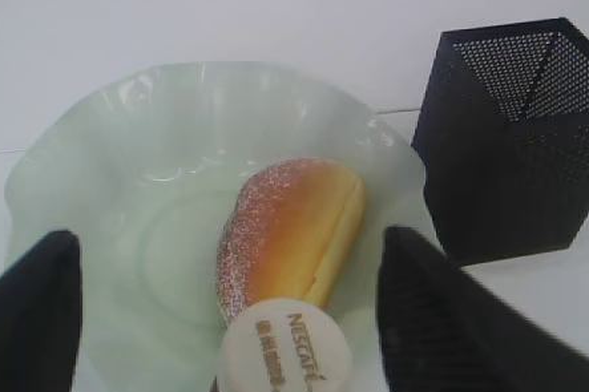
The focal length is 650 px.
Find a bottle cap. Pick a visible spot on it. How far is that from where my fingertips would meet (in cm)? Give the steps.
Where the fingertips would meet: pixel (230, 275), depth ≈ 12.0 cm
Bottle cap: pixel (287, 356), depth ≈ 15.3 cm
Forward = object depth - fingertip depth = 15.3 - 12.0 = 3.3 cm
Right of the fingertips ≈ 1.4 cm
Down from the fingertips ≈ 2.7 cm
Distance = sqrt(forward^2 + right^2 + down^2) = sqrt(3.3^2 + 1.4^2 + 2.7^2) = 4.5 cm
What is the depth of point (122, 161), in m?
0.397
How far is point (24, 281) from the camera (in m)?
0.096
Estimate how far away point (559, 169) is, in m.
0.321
